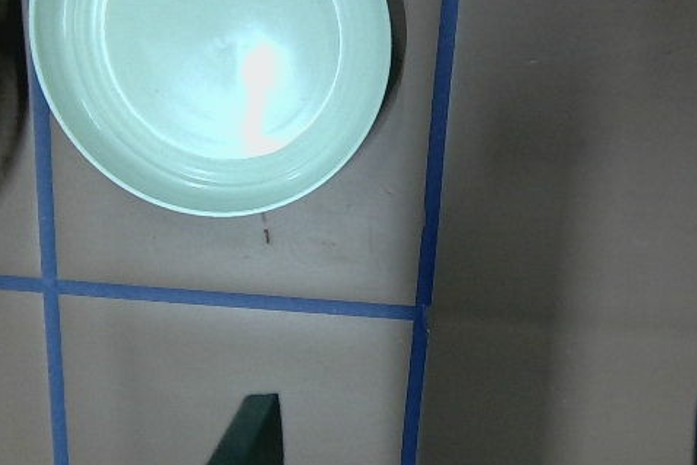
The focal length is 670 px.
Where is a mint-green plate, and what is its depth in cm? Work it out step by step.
Position in the image: (212, 32)
Edges: (29, 30), (390, 30)
Size in the image = 390 - 29 = 361 px
Real size ≈ 19.8 cm
Distance from the camera = focal length × real size / size in the image = 670 × 19.8 / 361 = 36.7 cm
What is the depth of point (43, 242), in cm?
42.4
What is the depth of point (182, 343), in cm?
44.0
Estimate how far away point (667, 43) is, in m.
0.396
